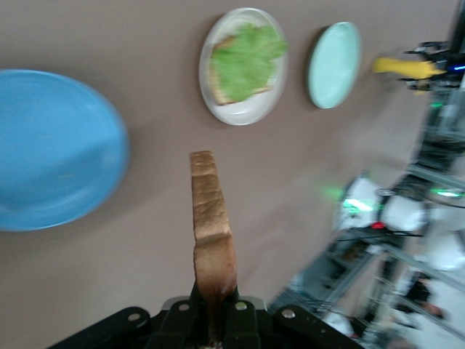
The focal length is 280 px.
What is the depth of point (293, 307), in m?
0.113
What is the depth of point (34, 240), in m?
0.393
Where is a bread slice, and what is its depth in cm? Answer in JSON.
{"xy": [220, 97], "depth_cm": 49.5}
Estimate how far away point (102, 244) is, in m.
0.468
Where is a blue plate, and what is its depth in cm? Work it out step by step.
Position in the image: (65, 145)
Opposite edges: (64, 76), (64, 222)
Apparent size = 222 − 76 = 146 px
Real size ≈ 19.6 cm
Distance = focal length × real size / apparent size = 280 × 19.6 / 146 = 37.6 cm
